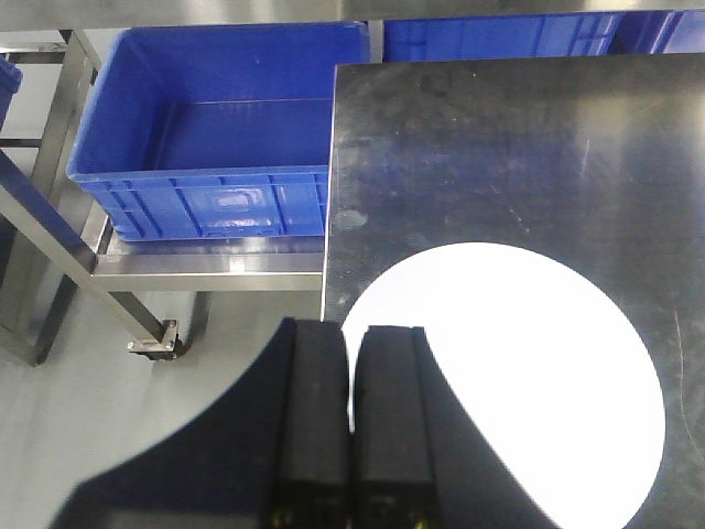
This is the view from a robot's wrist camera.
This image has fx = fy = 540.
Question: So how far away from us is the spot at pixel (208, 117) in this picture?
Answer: 1054 millimeters

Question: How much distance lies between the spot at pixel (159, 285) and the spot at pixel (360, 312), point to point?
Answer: 628 millimeters

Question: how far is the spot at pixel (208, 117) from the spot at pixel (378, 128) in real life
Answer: 680 millimeters

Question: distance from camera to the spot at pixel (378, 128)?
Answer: 454 millimeters

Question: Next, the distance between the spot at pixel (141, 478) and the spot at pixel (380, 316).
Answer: 298 millimeters

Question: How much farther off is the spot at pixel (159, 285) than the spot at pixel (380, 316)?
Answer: 536 millimeters

